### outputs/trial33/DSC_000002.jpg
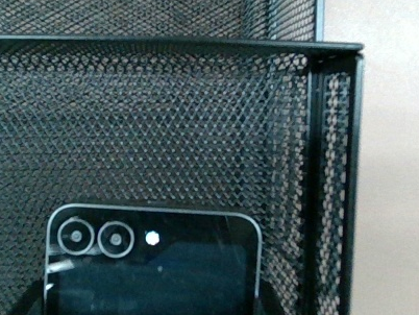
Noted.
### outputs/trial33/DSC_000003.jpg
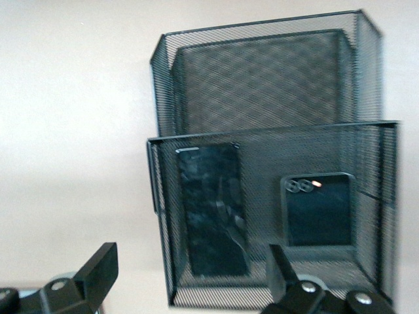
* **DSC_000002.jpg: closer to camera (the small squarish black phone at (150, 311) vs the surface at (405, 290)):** small squarish black phone at (150, 311)
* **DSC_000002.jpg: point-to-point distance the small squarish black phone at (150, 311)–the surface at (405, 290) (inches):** 9.6
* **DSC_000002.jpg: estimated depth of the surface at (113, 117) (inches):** 10.4
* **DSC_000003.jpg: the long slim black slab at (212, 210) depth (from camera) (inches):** 11.5
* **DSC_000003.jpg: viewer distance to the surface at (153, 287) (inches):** 18.5
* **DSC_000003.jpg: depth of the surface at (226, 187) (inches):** 11.2
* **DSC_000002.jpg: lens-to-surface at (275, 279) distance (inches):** 7.4
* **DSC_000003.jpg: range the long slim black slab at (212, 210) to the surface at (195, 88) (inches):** 8.2
